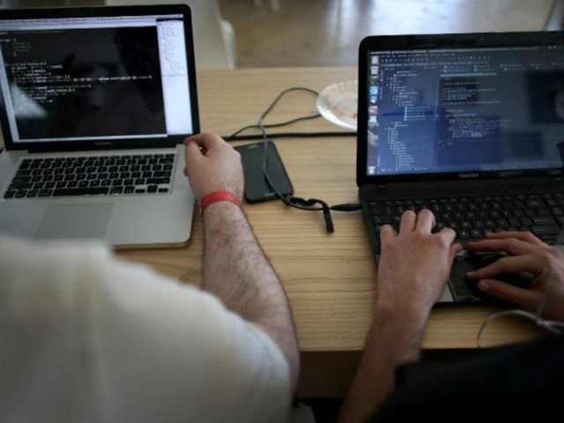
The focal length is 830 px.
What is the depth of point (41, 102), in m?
1.396
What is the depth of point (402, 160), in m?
1.324
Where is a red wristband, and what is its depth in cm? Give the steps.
Pixel: (217, 198)
Edges: (200, 202), (236, 196)
Size in the image = sqrt((236 - 200)^2 + (202 - 196)^2) = 36 px
Physical size ≈ 5.7 cm
Depth = focal length * physical size / size in the image = 830 * 5.7 / 36 = 131.4 cm
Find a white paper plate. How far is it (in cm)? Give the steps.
Pixel: (339, 103)
Edges: (339, 82), (339, 125)
Size in the image = 125 - 82 = 43 px
Physical size ≈ 8.4 cm
Depth = focal length * physical size / size in the image = 830 * 8.4 / 43 = 162.1 cm
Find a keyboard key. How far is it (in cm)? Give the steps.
Pixel: (80, 191)
Edges: (53, 192), (107, 189)
Size in the image = sqrt((107 - 53)^2 + (192 - 189)^2) = 54 px
Physical size ≈ 9.0 cm
Depth = focal length * physical size / size in the image = 830 * 9.0 / 54 = 138.3 cm
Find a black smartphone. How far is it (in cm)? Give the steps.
Pixel: (257, 174)
Edges: (251, 144), (273, 199)
Size in the image = sqrt((273 - 251)^2 + (199 - 144)^2) = 59 px
Physical size ≈ 10.2 cm
Depth = focal length * physical size / size in the image = 830 * 10.2 / 59 = 143.5 cm
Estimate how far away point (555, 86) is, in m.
1.290
